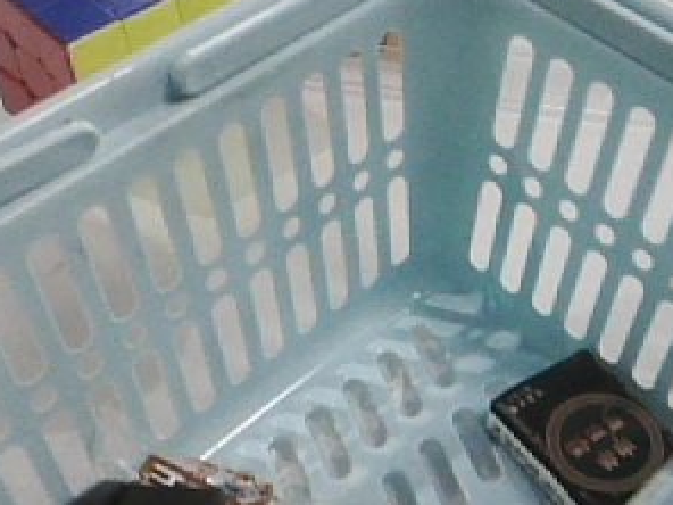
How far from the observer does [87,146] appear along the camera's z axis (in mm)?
356

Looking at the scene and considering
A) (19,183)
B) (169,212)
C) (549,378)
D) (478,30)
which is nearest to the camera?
(19,183)

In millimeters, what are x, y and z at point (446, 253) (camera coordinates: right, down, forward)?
(51, 0, 516)

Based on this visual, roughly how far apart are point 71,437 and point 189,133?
123 mm

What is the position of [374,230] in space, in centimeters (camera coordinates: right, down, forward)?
(1.6, -0.9, 48.8)

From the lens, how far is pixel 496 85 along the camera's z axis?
17.36 inches

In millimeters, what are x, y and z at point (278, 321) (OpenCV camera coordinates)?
(-24, 29, 475)

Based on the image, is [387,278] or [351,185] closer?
[351,185]

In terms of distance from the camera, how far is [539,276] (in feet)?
1.648

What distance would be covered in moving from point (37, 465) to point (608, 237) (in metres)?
0.235

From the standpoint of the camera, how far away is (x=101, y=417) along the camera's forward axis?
423mm

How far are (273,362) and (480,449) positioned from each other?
0.097 m

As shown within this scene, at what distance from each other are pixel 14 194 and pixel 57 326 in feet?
0.202

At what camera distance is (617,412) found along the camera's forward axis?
44.8 centimetres

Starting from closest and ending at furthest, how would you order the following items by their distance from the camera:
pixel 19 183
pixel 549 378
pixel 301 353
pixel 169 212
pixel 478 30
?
pixel 19 183, pixel 169 212, pixel 478 30, pixel 549 378, pixel 301 353

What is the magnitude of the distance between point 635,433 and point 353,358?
0.440 feet

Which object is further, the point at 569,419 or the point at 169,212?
the point at 569,419

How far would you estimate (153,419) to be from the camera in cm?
44.7

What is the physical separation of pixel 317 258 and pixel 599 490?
0.489 feet

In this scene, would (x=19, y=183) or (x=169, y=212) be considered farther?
(x=169, y=212)

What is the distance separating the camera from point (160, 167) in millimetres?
377

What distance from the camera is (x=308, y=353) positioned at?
49.9 cm

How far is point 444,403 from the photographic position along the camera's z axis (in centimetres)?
48.9
